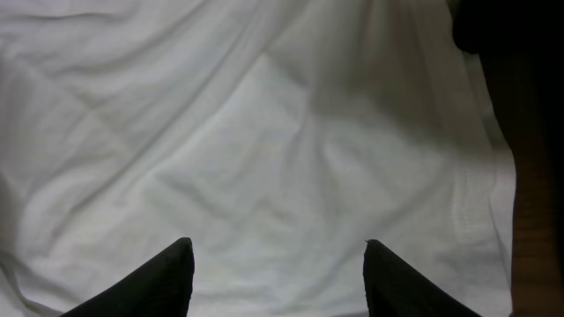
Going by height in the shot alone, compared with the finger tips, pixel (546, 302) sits lower.
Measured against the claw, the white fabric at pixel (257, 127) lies left.
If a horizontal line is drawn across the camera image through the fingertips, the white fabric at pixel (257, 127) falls above it.
